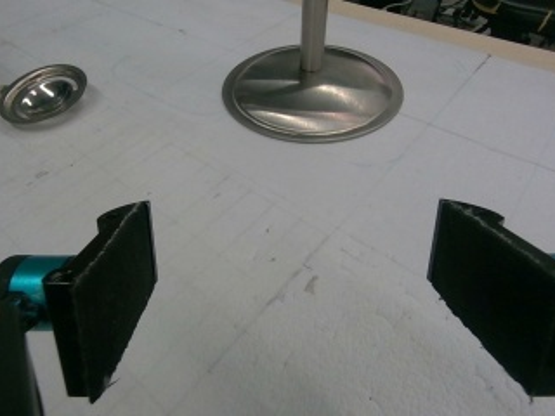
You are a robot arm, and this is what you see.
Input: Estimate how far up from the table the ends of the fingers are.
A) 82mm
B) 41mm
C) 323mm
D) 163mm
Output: A
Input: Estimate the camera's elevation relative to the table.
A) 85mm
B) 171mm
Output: B
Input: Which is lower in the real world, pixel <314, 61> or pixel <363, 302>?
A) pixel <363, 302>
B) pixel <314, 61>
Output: A
